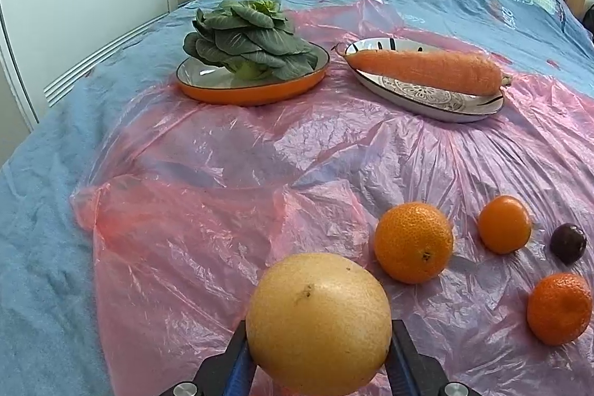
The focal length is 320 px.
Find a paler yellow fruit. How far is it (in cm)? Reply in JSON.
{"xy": [317, 316], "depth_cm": 9.0}
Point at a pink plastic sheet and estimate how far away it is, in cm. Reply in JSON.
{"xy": [195, 197], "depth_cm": 19.1}
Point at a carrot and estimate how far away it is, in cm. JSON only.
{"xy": [458, 71], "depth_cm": 28.4}
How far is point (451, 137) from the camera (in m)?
0.25
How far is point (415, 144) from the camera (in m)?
0.24
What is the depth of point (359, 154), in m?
0.22
